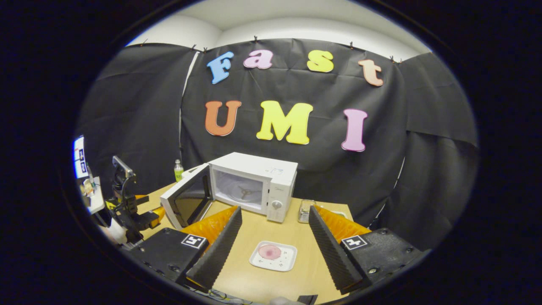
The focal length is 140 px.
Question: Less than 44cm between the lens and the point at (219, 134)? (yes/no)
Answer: No.

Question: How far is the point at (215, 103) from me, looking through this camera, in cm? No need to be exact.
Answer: I'd estimate 87cm.

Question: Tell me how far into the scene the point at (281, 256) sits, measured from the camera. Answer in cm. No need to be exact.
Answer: Looks like 36cm.

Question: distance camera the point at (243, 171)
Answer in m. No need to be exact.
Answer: 0.57m, roughly.

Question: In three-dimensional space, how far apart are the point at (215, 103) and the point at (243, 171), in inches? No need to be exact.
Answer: Approximately 26in.

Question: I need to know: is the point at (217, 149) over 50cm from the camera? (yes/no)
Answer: Yes.

